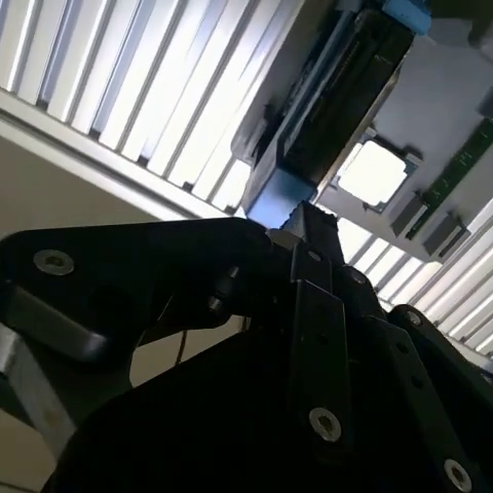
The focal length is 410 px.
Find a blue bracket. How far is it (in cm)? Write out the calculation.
Location: (417, 17)
Edges: (391, 17), (430, 17)
Apparent span = 430 - 391 = 39 px
Real span ≈ 1.3 cm
Distance from the camera = focal length × real span / apparent span = 410 × 1.3 / 39 = 13.7 cm
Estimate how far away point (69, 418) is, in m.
0.06
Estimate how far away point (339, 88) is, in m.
0.15
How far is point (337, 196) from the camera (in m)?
0.33
